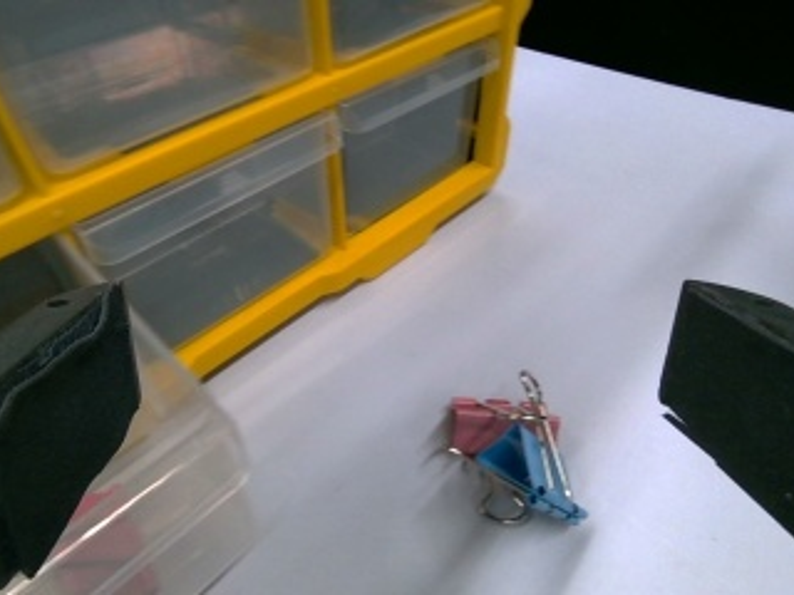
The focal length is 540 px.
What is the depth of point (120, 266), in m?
0.202
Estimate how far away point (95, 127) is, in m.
0.175
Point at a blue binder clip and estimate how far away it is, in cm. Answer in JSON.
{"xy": [522, 462], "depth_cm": 19.5}
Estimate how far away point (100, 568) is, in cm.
11.4
